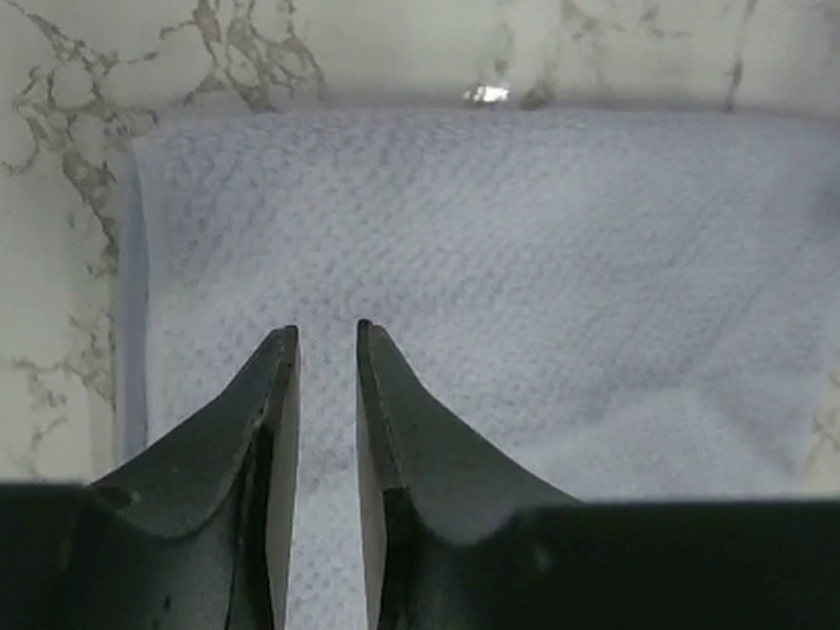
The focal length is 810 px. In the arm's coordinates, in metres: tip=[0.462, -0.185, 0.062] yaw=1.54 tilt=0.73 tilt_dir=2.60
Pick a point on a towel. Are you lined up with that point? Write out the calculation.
Towel: at (624, 289)
Where the gripper would land if lowered vertically: (254, 284)
Offset right in the image ≈ 0.115 m
Offset up in the image ≈ -0.017 m
Image right, in the arm's axes = (cos(yaw), sin(yaw)) = (cos(1.54), sin(1.54)) = (0.031, 1.000)
Image up, in the arm's axes = (-sin(yaw), cos(yaw)) = (-1.000, 0.031)
Move = offset right × image right + offset up × image up = 0.115 × (0.031, 1.000) + (-0.017) × (-1.000, 0.031) = (0.021, 0.114) m
Goal = tip + move = (0.462, -0.185) + (0.021, 0.114) = (0.483, -0.071) m
Distance to move = √(0.021² + 0.114²) = 0.116 m
Lined up (within 0.02 m)? 0.116 ≥ 0.02, so no
